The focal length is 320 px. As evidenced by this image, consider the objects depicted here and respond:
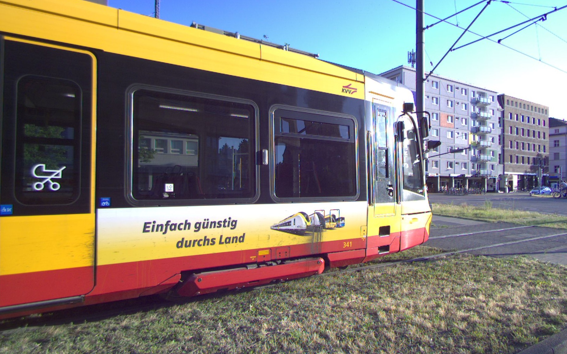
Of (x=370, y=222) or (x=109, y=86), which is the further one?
(x=370, y=222)

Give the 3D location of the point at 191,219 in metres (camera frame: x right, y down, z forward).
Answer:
(-1.04, 0.46, 3.70)

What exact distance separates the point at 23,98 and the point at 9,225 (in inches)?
105

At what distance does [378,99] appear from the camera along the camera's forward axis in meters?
5.40

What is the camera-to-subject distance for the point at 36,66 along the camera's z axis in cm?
304

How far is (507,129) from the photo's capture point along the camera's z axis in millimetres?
71542

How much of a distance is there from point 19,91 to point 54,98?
2.37 metres

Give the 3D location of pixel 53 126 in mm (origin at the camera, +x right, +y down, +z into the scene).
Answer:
(-2216, -465, 3175)

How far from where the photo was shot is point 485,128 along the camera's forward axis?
65048 mm

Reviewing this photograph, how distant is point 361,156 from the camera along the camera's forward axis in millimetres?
5094

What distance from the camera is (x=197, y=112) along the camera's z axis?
5.98 meters

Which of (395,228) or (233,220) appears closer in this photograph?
(233,220)

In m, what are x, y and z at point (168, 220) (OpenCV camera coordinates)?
(-1.27, 0.46, 3.62)

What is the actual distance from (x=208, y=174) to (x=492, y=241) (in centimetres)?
720

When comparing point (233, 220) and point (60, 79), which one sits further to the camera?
point (233, 220)

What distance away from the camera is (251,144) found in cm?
415

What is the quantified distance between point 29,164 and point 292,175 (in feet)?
9.93

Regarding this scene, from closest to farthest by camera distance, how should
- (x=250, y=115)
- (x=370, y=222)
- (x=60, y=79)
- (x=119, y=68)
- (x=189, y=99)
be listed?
(x=60, y=79)
(x=119, y=68)
(x=189, y=99)
(x=250, y=115)
(x=370, y=222)

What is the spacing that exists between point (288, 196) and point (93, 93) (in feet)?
8.25

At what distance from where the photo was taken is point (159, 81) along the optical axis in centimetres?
353

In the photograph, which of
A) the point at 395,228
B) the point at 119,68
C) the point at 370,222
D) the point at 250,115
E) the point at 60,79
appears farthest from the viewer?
the point at 395,228

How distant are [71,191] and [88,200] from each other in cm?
17

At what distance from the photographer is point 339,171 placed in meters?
5.30
